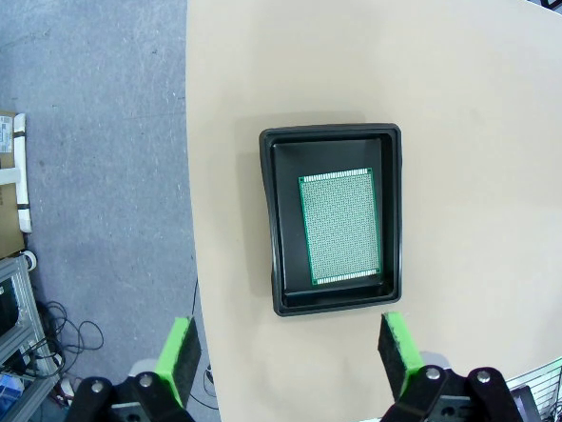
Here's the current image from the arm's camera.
Which is closer to where the photo was taken from, the point at (371, 284) or the point at (180, 164)? Use a full sentence.
Between the point at (180, 164) and the point at (371, 284), the nearer to the camera turns out to be the point at (371, 284).

Which is closer to where the photo was taken from, the flat BCB at (339, 226) or the point at (11, 146)? Use a full sentence.
Between the point at (11, 146) and the flat BCB at (339, 226), the nearer to the camera turns out to be the flat BCB at (339, 226).

Report the depth value at the point at (304, 289). Use a full sentence.
The distance from the camera to the point at (304, 289) is 36.9 centimeters.

How much distance separates the camera from the point at (317, 123)? Use a full sentence.
From where the picture was taken, the point at (317, 123) is about 34.4 centimeters away.

